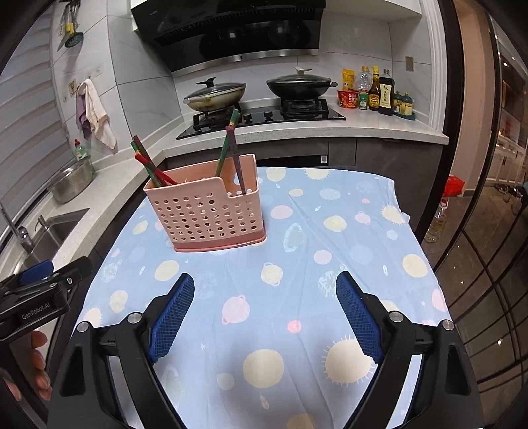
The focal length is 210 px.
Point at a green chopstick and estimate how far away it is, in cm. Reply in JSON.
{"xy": [235, 115], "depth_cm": 27.9}
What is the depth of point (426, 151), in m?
0.696
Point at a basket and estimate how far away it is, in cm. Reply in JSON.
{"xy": [204, 213], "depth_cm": 31.8}
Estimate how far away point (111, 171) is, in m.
0.690
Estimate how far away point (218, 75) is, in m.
1.005
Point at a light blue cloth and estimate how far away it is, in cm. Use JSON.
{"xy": [264, 352], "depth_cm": 22.3}
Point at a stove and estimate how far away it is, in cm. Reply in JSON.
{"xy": [316, 109], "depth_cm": 87.1}
